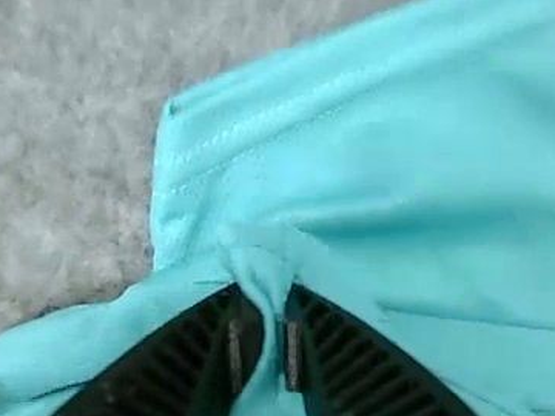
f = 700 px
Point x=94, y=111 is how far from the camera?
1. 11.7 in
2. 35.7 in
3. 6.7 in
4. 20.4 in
3
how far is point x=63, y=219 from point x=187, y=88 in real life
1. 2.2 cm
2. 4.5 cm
2
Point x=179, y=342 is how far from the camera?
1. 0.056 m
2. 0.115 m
2
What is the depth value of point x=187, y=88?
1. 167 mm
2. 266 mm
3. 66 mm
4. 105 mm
1
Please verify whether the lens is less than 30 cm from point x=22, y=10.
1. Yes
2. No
1
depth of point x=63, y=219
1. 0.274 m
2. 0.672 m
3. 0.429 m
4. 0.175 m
4
